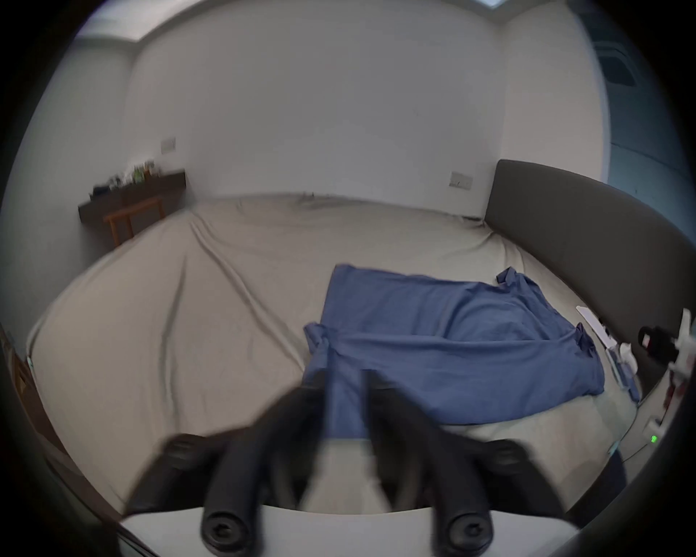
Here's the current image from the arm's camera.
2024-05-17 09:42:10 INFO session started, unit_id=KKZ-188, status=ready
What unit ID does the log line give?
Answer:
The unit ID is KKZ-188.
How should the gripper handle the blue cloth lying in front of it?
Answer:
Pinch the blue cloth gently by an edge and lift it slowly so that it doesn't bunch up or drag the sheet along.
Calculate the distance from pixel (508, 161) to the spot at (318, 338).
Answer:
Roughly 150.2 centimetres.
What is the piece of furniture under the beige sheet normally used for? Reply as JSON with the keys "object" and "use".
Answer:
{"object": "bed", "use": "sleeping or resting on"}
How much farther away does pixel (165, 276) sit than the spot at (318, 338)?
Answer:
8.6 centimetres more distance.
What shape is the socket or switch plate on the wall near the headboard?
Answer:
The plate on the wall is rectangular.
I'd like the distance from the camera to pixel (339, 225).
Answer:
76.3 centimetres.
